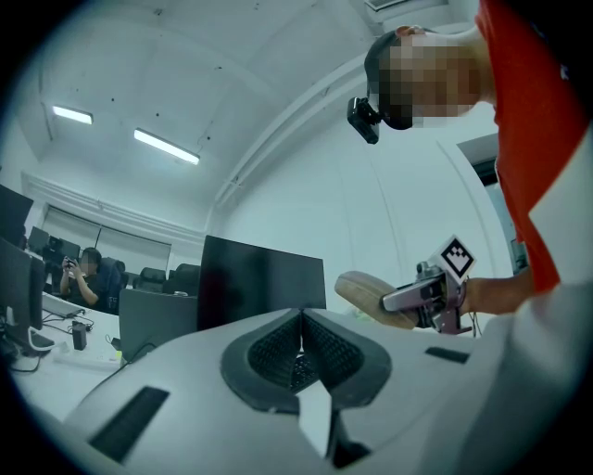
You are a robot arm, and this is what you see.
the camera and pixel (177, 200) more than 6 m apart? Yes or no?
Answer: no
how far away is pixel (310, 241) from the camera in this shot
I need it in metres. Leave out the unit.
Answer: 1.20
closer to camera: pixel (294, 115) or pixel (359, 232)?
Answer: pixel (359, 232)
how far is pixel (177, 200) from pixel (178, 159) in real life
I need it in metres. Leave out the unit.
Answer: 0.98
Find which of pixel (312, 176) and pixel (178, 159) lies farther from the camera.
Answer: pixel (178, 159)
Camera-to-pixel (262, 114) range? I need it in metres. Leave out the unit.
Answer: 1.72
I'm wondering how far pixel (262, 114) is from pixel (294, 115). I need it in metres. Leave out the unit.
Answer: 0.76
